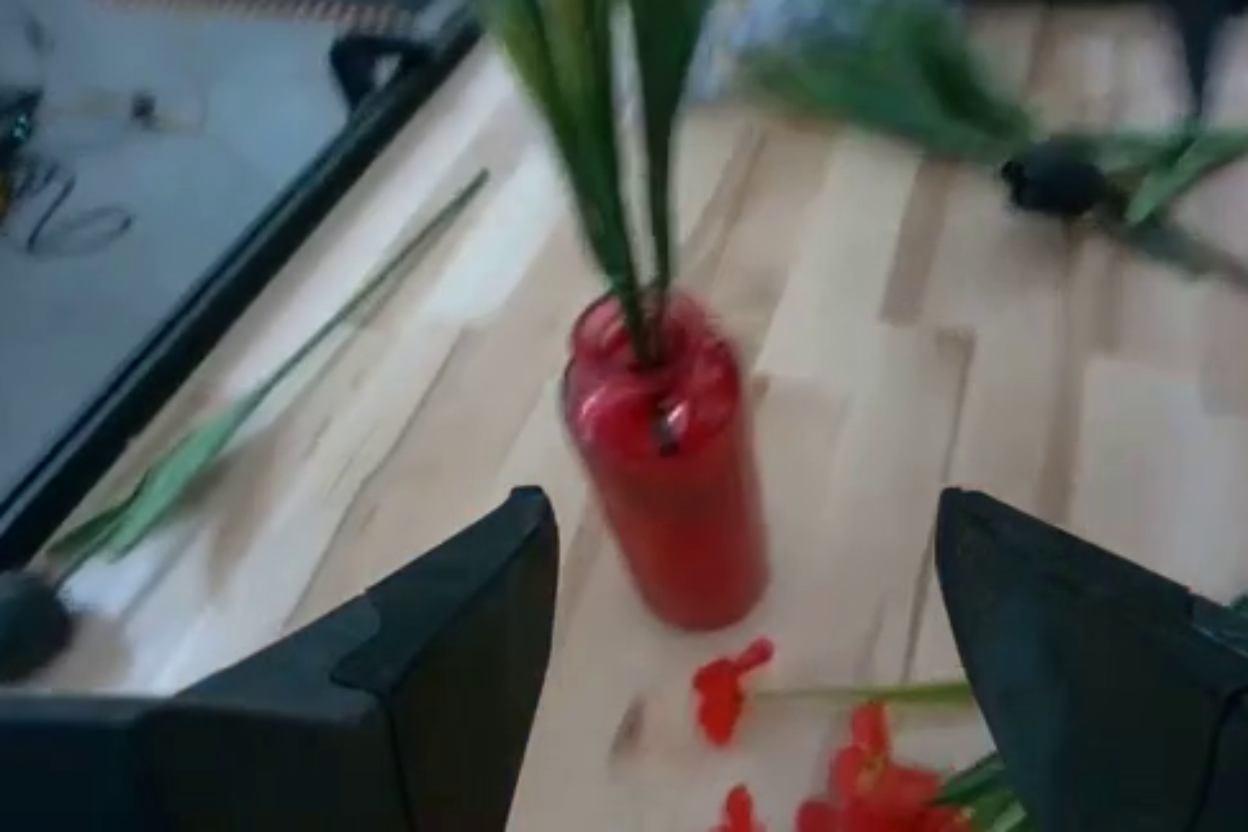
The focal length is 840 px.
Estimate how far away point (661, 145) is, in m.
0.166
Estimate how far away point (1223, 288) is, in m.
0.354
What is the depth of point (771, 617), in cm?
29.3
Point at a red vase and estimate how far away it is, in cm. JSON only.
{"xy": [653, 419], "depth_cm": 20.9}
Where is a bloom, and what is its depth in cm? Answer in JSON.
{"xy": [722, 699], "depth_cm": 26.7}
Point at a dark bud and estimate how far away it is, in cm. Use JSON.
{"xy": [8, 635], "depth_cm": 30.5}
